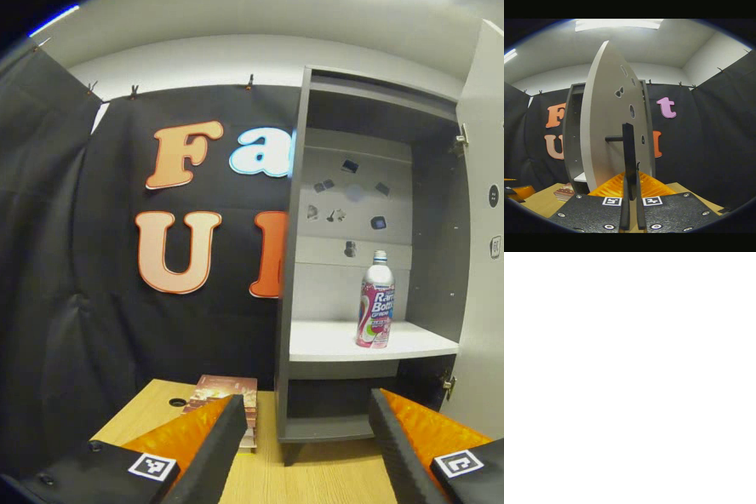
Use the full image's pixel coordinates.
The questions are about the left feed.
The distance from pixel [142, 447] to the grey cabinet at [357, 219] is 760 millimeters.
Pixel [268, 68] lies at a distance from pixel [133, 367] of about 1599 millimeters.
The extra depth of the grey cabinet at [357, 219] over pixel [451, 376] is 335 millimeters.
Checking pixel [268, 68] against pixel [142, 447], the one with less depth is pixel [142, 447].
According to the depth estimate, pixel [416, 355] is 406 millimeters from the camera.
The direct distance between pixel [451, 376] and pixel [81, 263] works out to 1264 millimeters.
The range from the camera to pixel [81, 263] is 969 millimeters.
